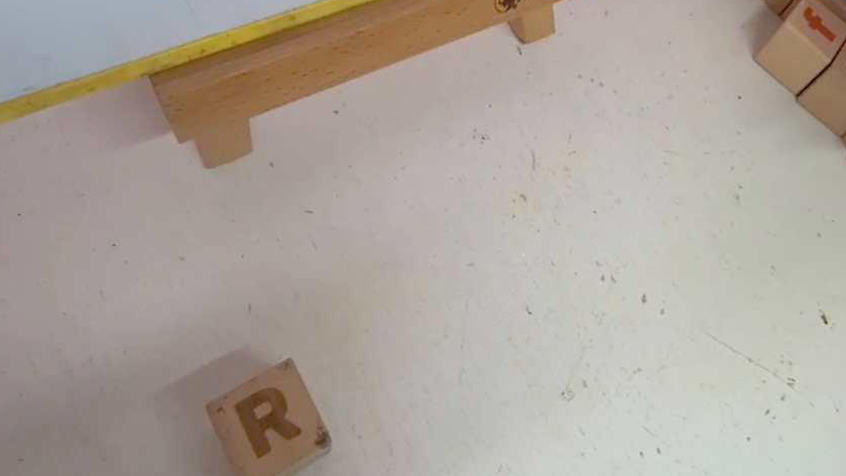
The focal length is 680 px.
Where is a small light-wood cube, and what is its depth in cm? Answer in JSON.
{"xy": [267, 425], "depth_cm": 21.6}
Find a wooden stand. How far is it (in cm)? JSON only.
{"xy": [261, 76], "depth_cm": 23.0}
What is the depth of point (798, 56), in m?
0.348
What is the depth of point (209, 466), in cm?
23.4
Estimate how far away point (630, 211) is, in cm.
31.2
